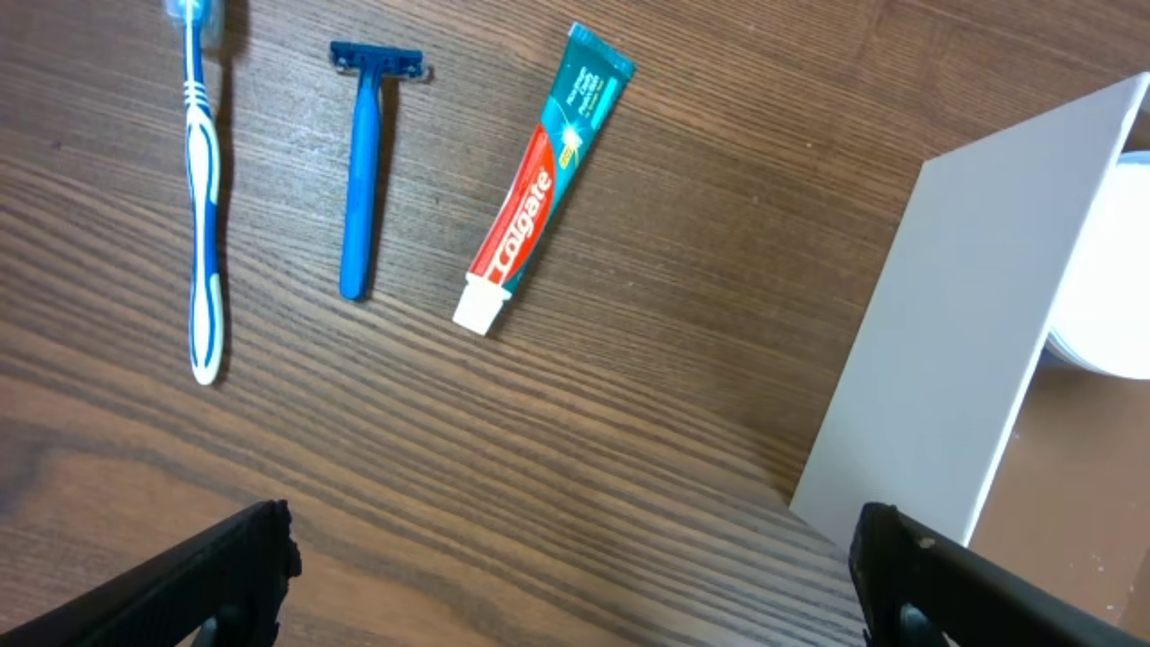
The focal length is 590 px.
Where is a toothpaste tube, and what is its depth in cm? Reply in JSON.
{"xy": [597, 70], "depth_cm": 26.2}
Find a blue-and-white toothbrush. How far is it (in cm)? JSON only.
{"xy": [202, 151], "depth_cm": 24.9}
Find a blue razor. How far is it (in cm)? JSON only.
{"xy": [381, 62], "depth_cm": 25.5}
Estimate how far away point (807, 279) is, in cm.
27.9
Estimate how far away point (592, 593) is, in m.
0.28
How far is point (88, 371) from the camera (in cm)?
25.9
